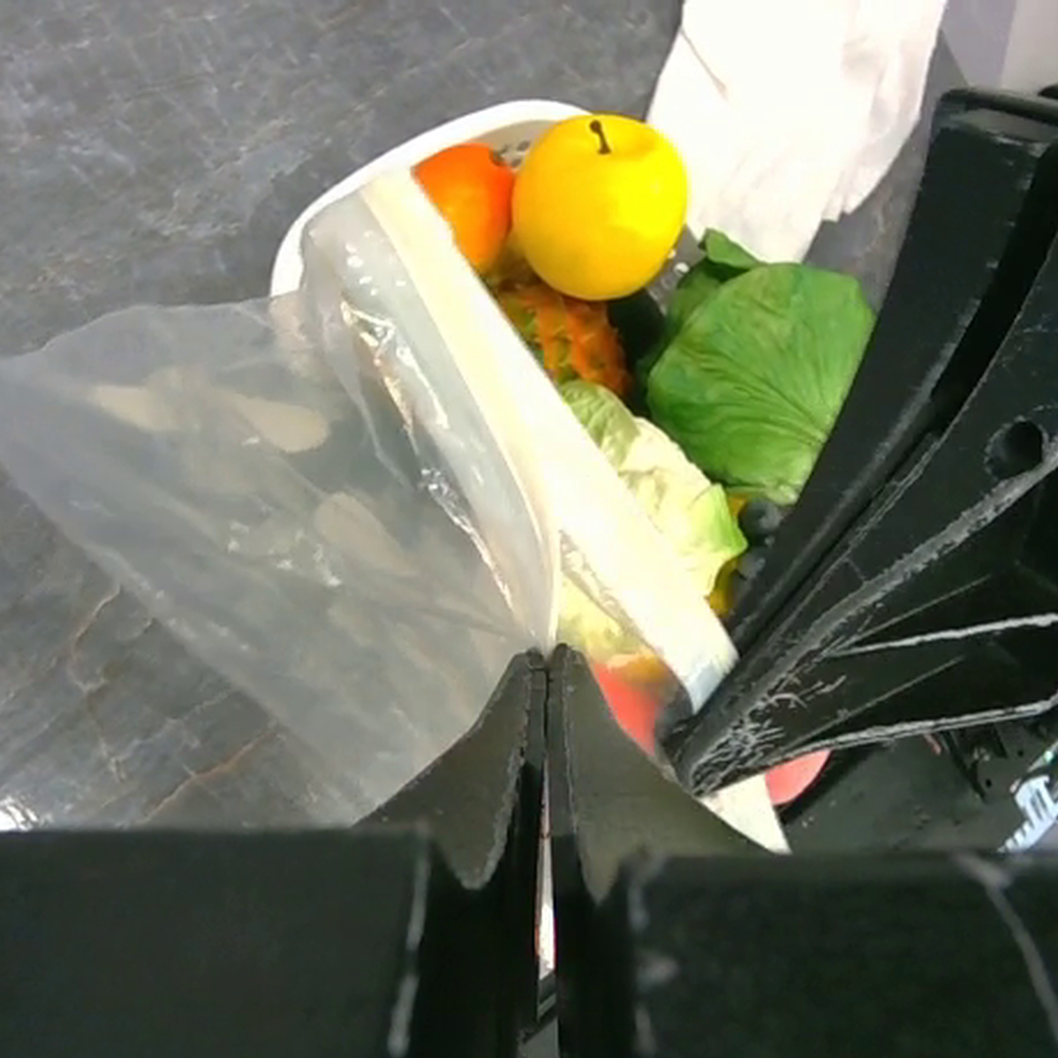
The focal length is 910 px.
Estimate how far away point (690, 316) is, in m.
0.402
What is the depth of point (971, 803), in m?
0.614
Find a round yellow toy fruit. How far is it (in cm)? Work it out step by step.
Location: (602, 183)
Edges: (599, 116), (599, 298)
Size in the image = 298 - 116 = 182 px
Physical size: about 7.6 cm
Distance = focal length * physical size / size in the image = 910 * 7.6 / 182 = 38.0 cm
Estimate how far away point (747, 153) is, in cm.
61.9
